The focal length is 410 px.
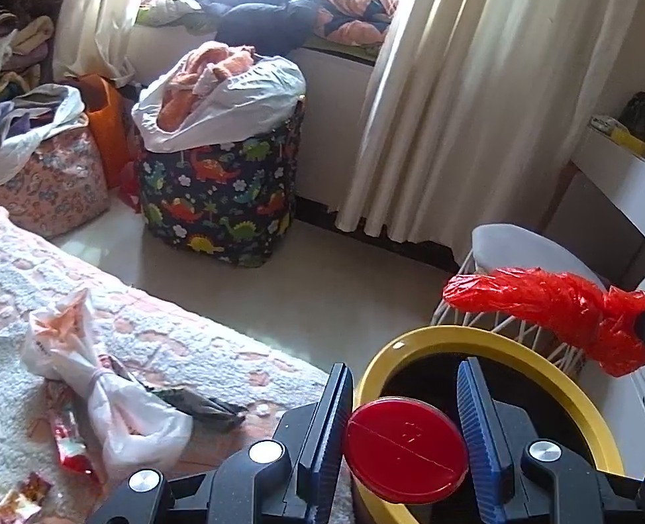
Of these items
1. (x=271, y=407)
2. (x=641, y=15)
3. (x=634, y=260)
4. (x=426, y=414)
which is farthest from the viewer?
(x=634, y=260)

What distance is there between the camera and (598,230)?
1.187m

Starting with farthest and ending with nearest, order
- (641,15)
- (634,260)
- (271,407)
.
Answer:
(634,260), (641,15), (271,407)

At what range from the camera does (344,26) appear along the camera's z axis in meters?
1.192

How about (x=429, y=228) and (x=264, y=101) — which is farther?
(x=429, y=228)

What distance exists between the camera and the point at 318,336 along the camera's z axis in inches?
43.83

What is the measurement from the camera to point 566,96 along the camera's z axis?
0.984 metres

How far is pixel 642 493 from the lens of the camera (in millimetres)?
52

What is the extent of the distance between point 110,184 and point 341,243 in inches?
37.01

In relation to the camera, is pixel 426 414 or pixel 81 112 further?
pixel 81 112

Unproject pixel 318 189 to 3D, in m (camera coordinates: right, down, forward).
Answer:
(-0.019, -0.258, 1.450)

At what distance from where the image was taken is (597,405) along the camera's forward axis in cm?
63.3

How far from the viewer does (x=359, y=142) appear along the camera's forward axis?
129.5cm

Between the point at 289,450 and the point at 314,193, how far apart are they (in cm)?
140.5

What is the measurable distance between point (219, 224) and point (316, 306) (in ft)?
1.221

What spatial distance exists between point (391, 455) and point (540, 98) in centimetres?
119.2

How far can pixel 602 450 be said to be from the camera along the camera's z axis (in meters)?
0.291

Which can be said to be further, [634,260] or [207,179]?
[634,260]

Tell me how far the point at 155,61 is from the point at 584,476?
1.767 metres

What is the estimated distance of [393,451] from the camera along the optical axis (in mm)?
96

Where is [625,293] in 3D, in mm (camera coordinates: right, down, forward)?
(167, 16, 181)

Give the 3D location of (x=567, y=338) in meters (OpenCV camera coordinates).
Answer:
(0.133, 0.042, 0.192)

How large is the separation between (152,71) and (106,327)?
1474 mm
